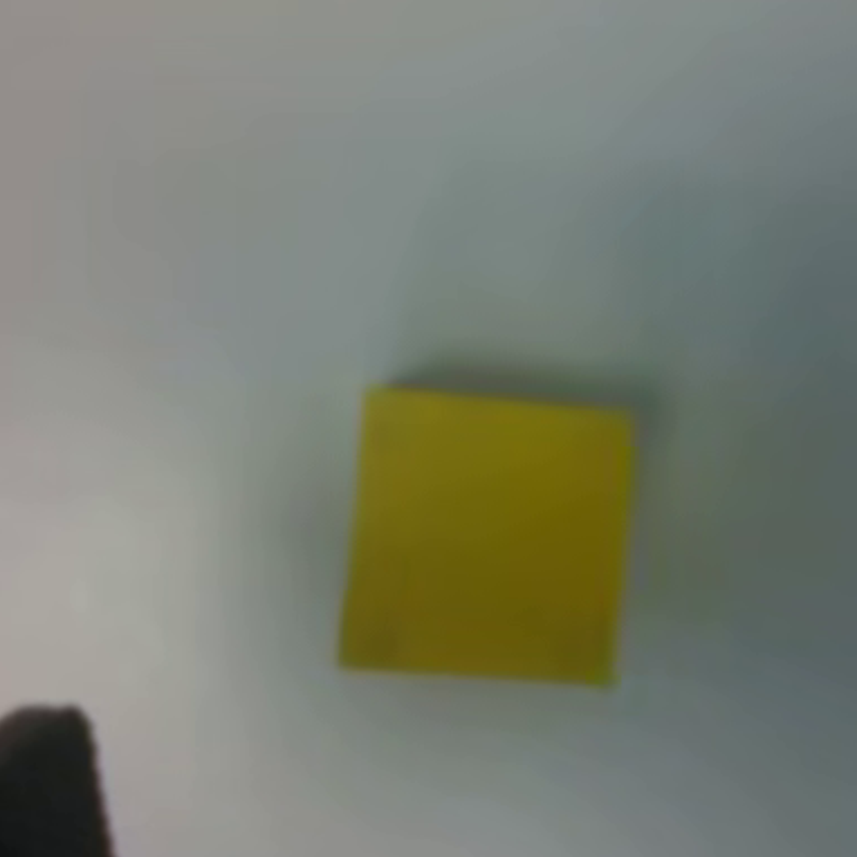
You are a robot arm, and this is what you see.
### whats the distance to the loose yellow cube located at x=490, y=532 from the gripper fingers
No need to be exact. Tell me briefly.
Straight-line range from the fingertips to the loose yellow cube located at x=490, y=532: 7 centimetres.

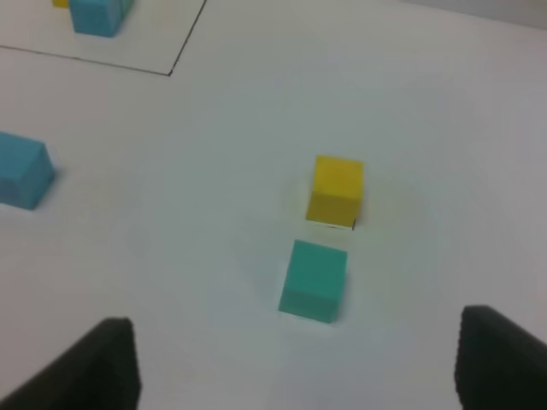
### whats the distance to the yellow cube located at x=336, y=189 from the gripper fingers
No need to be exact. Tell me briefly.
Straight-line range from the fingertips to the yellow cube located at x=336, y=189: 30 centimetres.

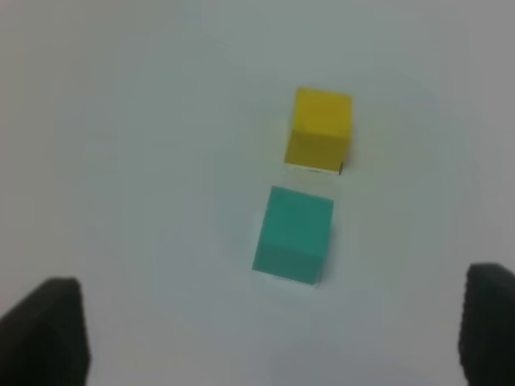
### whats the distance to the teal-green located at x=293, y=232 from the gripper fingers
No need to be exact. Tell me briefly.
Straight-line range from the fingertips to the teal-green located at x=293, y=232: 24 centimetres.

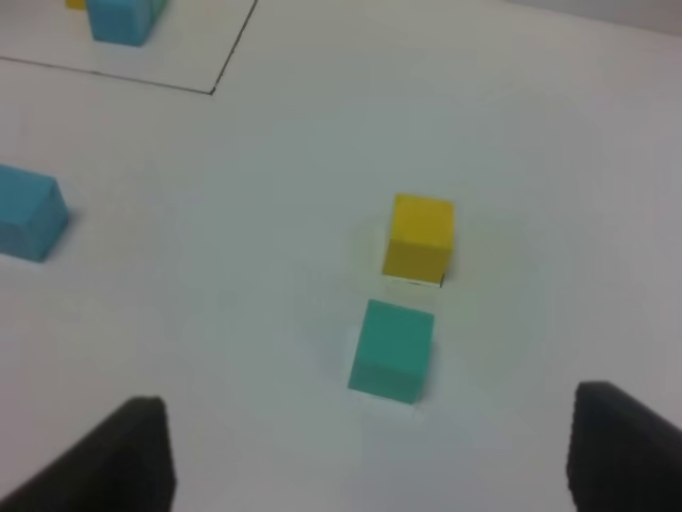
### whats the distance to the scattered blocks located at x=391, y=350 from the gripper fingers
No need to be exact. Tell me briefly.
Straight-line range from the fingertips to the scattered blocks located at x=391, y=350: 24 centimetres.

